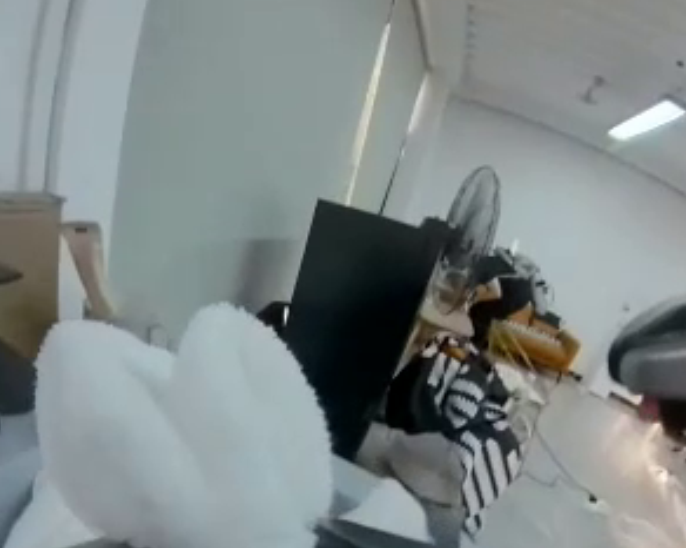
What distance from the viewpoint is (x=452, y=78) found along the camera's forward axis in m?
3.780

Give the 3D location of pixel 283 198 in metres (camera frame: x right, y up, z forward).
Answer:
(-0.231, 0.306, 1.422)

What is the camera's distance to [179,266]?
0.922 metres

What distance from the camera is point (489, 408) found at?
52.23 inches

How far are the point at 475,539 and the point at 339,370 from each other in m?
1.031

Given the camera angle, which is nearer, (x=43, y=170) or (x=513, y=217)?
(x=43, y=170)

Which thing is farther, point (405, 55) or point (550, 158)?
point (550, 158)

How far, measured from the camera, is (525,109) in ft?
13.711

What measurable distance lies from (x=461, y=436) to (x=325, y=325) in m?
0.655

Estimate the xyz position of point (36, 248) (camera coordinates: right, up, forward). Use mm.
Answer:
(-326, 43, 297)

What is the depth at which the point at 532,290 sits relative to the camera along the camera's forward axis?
10.391ft

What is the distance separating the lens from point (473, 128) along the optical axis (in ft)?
14.649

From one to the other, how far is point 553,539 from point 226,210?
7.002 feet

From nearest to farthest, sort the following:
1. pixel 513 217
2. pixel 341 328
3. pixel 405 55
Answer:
pixel 341 328
pixel 405 55
pixel 513 217

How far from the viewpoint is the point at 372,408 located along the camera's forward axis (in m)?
1.157

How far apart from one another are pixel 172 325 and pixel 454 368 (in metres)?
1.046

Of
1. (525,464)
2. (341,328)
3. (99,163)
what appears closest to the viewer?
(99,163)

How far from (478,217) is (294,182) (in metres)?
0.968

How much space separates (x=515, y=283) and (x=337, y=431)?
251.5 centimetres

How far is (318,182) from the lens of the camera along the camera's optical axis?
1728 mm

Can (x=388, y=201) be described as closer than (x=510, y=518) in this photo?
No

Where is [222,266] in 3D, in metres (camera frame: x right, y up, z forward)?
(-0.397, 0.031, 1.137)

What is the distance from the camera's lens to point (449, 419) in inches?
48.21
